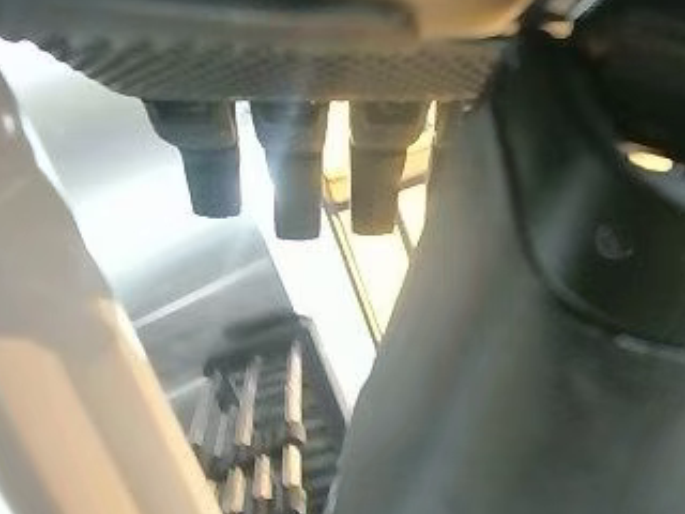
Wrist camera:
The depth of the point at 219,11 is 6.2 cm.
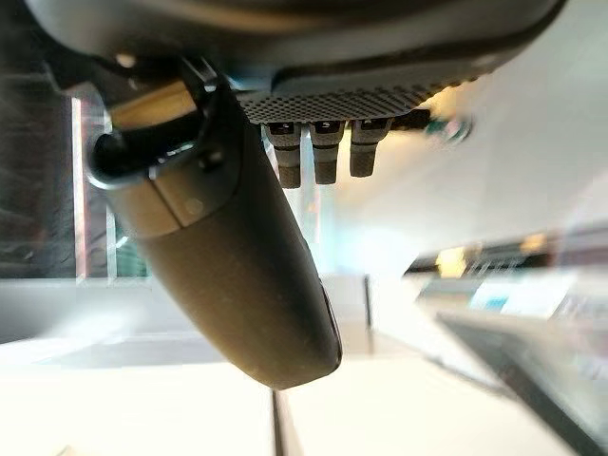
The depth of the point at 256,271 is 6.9 cm.
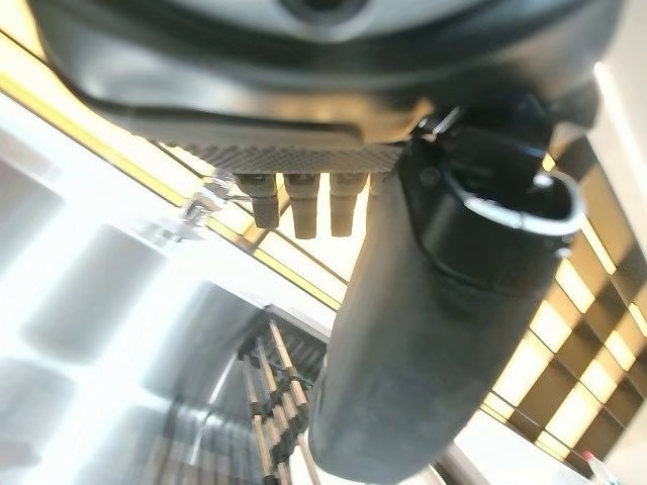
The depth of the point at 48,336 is 39.6 cm.
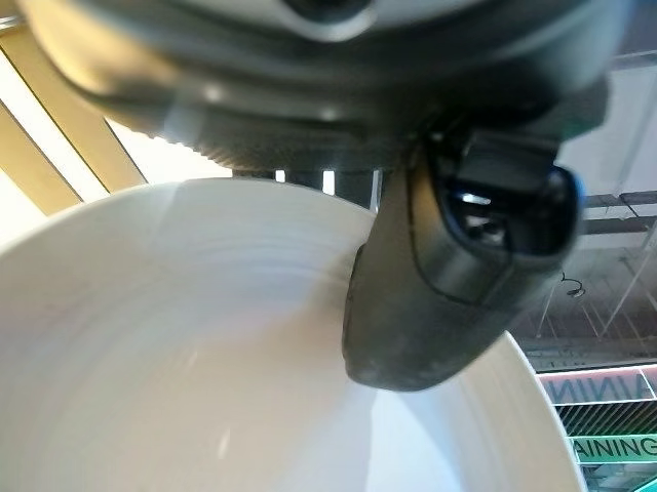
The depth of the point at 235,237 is 8.6 cm.
